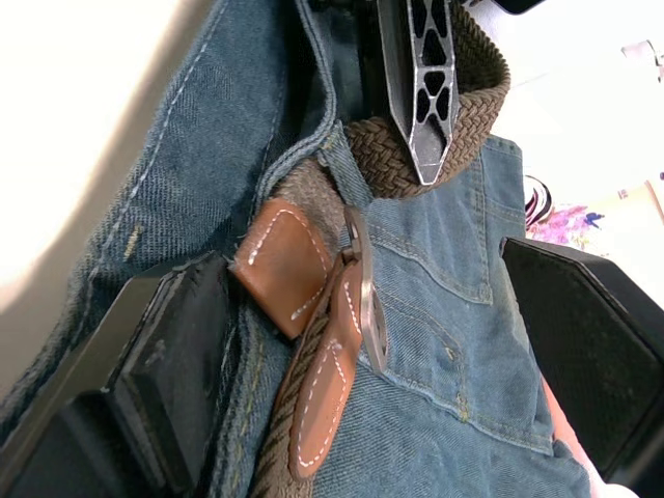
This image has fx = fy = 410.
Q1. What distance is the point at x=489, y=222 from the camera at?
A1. That's 32.2 centimetres.

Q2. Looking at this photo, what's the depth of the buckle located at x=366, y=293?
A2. Estimated at 10.6 centimetres.

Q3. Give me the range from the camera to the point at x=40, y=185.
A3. The point at x=40, y=185 sits about 8.5 centimetres away.

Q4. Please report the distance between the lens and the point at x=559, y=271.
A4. 7.8 centimetres or so.

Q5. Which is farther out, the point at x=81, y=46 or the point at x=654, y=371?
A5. The point at x=81, y=46 is deeper.

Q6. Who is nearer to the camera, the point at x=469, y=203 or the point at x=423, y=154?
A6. The nearer one is the point at x=423, y=154.

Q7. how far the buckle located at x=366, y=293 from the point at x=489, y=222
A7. roughly 24.8 centimetres

